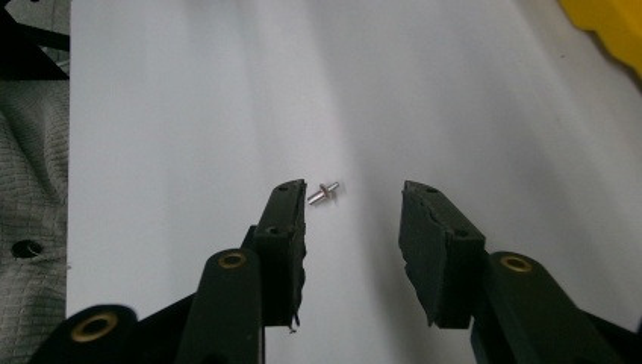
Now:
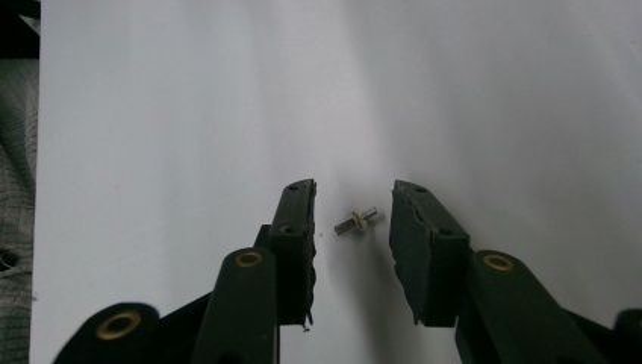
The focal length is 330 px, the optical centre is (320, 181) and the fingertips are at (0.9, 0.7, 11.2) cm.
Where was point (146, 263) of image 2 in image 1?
[160, 236]
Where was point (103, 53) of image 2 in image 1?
[123, 72]
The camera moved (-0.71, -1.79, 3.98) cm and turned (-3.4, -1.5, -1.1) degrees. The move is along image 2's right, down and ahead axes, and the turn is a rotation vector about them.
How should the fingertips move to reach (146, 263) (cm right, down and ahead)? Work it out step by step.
Match in image 1: (160, 236)
Lens distortion: small
Without the rotation = (160, 236) rotated by (3.4, 1.5, 1.1) degrees = (171, 213)
Disparity in y = 213 − 263 = -50 px
Pixels from centre = 213 − 181 = 32 px
Depth = (focal length × move down − pixels from centre × move ahead) / disparity = (330 × (-1.79) − 32 × 3.98) / (-50) = (-590.7 − 127.36) / (-50) = -718.06 / (-50) = 14.4 cm
Right of the camera = (x − centre x) × depth / focal length = (146 − 320) × 14.4 / 330 = -7.6 cm
Down from the camera = (y − centre y) × depth / focal length = (263 − 181) × 14.4 / 330 = 3.6 cm
Offset = (right, down, depth) − fingertips = (-7.6, 3.6, 14.4) − (0.9, 0.7, 11.2) = (-8.5, 2.9, 3.2) cm
Between the fingers? no
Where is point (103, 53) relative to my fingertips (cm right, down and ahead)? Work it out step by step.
Match in image 1: (123, 72)
Lens distortion: small
Without the rotation = (123, 72) rotated by (3.4, 1.5, 1.1) degrees = (133, 48)
Disparity in x = 133 − 103 = 30 px
Pixels from centre = 133 − 320 = -187 px
Depth = (focal length × move right − pixels from centre × move ahead) / disparity = (330 × (-0.71) − (-187) × 3.98) / 30 = (-234.3 − (-744.26)) / 30 = 509.96 / 30 = 17.0 cm
Right of the camera ≈ -11.3 cm
Down from the camera ≈ -6.7 cm
Offset = (right, down, depth) − fingertips = (-11.3, -6.7, 17.0) − (0.9, 0.7, 11.2) = (-12.2, -7.4, 5.8) cm
Between the fingers? no
